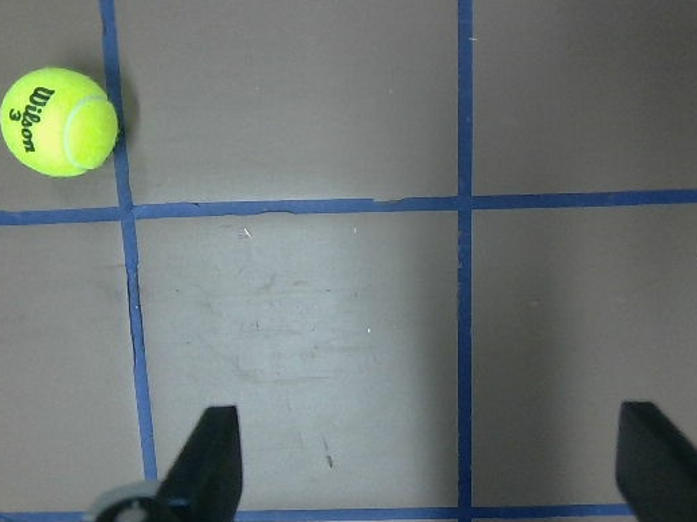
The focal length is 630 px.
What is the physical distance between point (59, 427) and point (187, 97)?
0.26 m

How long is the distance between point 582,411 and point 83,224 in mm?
384

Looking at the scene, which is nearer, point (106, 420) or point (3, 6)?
point (3, 6)

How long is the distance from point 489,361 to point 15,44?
0.39m

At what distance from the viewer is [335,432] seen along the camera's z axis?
0.47 meters

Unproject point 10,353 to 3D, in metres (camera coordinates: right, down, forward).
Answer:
(-0.247, 0.068, 0.472)

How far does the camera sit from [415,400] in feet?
1.51

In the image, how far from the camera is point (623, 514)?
1.539 ft

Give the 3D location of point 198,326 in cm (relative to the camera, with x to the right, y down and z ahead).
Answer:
(-10.9, 4.8, 46.1)

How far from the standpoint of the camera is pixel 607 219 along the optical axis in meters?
0.43

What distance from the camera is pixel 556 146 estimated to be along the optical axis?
16.76 inches

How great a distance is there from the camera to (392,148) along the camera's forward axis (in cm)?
43.2

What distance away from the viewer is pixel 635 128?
421 millimetres

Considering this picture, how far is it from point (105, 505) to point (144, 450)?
57mm

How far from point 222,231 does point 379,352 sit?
0.14m

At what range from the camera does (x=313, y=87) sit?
42.8 cm

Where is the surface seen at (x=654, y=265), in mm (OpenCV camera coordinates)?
(218, 3, 436)

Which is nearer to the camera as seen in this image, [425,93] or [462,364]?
[425,93]

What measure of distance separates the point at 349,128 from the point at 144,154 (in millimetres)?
143

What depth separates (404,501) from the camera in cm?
47.6
